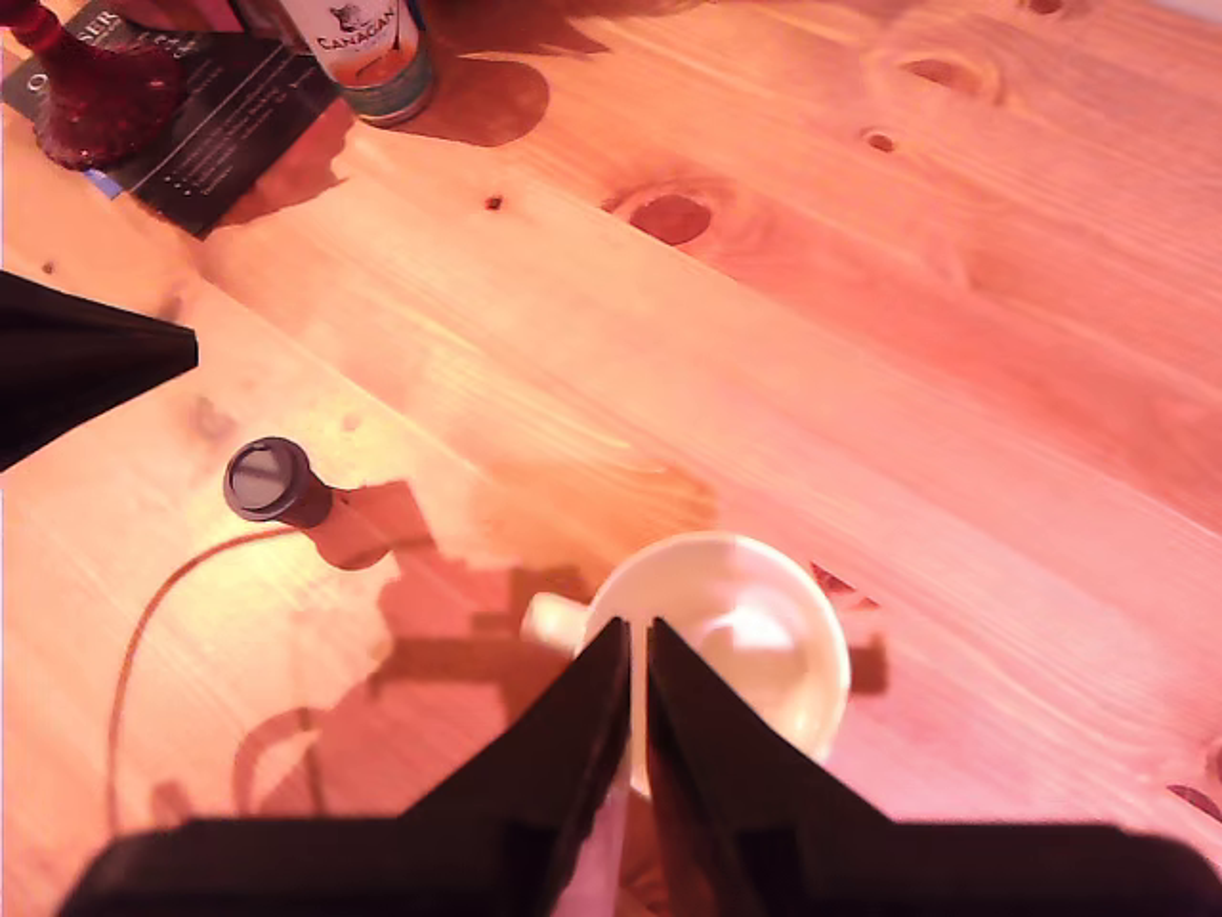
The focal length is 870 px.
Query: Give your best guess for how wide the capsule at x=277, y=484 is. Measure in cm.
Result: 4.5 centimetres
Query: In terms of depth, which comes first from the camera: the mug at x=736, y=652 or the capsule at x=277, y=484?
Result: the mug
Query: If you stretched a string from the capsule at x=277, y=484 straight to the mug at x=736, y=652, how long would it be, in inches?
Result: 7.8 inches
